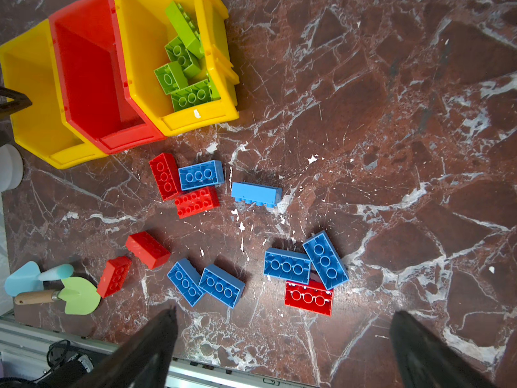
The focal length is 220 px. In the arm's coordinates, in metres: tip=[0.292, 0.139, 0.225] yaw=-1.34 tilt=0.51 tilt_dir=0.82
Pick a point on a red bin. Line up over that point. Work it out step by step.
Red bin: pixel (106, 116)
Going straight down, the gripper lands at: (324, 226)
Error right in the image ≈ -0.345 m
Error up in the image ≈ 0.158 m
Image right, in the arm's axes = (cos(yaw), sin(yaw)) = (cos(-1.34), sin(-1.34)) = (0.229, -0.973)
Image up, in the arm's axes = (-sin(yaw), cos(yaw)) = (0.973, 0.229)
Move = error right × image right + error up × image up = -0.345 × (0.229, -0.973) + 0.158 × (0.973, 0.229) = (0.075, 0.372) m
Goal = tip + move = (0.292, 0.139) + (0.075, 0.372) = (0.367, 0.511) m
Distance to move = √(0.075² + 0.372²) = 0.379 m
Lined up already (within 0.02 m)? 0.379 ≥ 0.02, so no
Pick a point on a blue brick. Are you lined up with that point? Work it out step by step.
Blue brick: pixel (324, 256)
Going straight down, the gripper lands at: (324, 226)
Error right in the image ≈ 0.001 m
Error up in the image ≈ -0.033 m
Image right, in the arm's axes = (cos(yaw), sin(yaw)) = (cos(-1.34), sin(-1.34)) = (0.229, -0.973)
Image up, in the arm's axes = (-sin(yaw), cos(yaw)) = (0.973, 0.229)
Move = error right × image right + error up × image up = 0.001 × (0.229, -0.973) + (-0.033) × (0.973, 0.229) = (-0.032, -0.009) m
Goal = tip + move = (0.292, 0.139) + (-0.032, -0.009) = (0.260, 0.130) m
Distance to move = √((-0.032)² + (-0.009)²) = 0.033 m
Lined up (within 0.02 m)? 0.033 ≥ 0.02, so no
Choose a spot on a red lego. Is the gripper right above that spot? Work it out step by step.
Red lego: pixel (117, 267)
Going straight down, the gripper lands at: (324, 226)
Error right in the image ≈ -0.348 m
Error up in the image ≈ -0.078 m
Image right, in the arm's axes = (cos(yaw), sin(yaw)) = (cos(-1.34), sin(-1.34)) = (0.229, -0.973)
Image up, in the arm's axes = (-sin(yaw), cos(yaw)) = (0.973, 0.229)
Move = error right × image right + error up × image up = -0.348 × (0.229, -0.973) + (-0.078) × (0.973, 0.229) = (-0.156, 0.321) m
Goal = tip + move = (0.292, 0.139) + (-0.156, 0.321) = (0.136, 0.460) m
Distance to move = √((-0.156)² + 0.321²) = 0.357 m
Lined up (within 0.02 m)? 0.357 ≥ 0.02, so no
